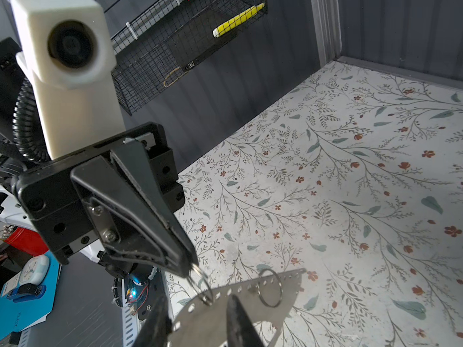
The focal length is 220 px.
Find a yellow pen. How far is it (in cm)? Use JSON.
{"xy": [250, 11], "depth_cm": 45.6}
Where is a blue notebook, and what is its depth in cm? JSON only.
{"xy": [15, 315], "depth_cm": 71.5}
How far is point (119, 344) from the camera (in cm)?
48.2
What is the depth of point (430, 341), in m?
0.274
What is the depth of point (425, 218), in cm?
34.5
